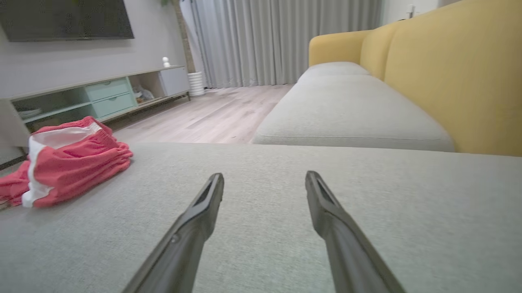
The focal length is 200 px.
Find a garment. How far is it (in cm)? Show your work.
Position in the image: (69, 159)
Opposite edges: (39, 129), (76, 196)
Apparent size = √((76 − 39)² + (196 − 129)²) = 77 px
Real size ≈ 12.7 cm
Distance from the camera = focal length × real size / apparent size = 200 × 12.7 / 77 = 33.0 cm
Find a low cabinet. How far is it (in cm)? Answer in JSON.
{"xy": [102, 98], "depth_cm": 185.7}
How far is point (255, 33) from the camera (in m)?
3.360
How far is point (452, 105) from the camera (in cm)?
55.1
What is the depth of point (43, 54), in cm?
163.0
